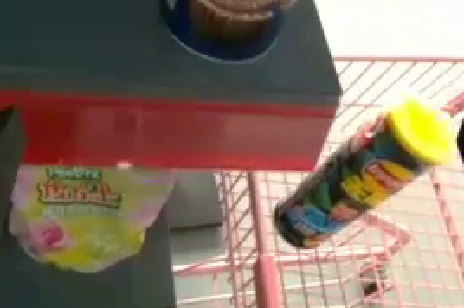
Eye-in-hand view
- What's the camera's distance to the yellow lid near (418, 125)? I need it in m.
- about 0.472 m
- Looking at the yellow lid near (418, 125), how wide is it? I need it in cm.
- about 5.9 cm
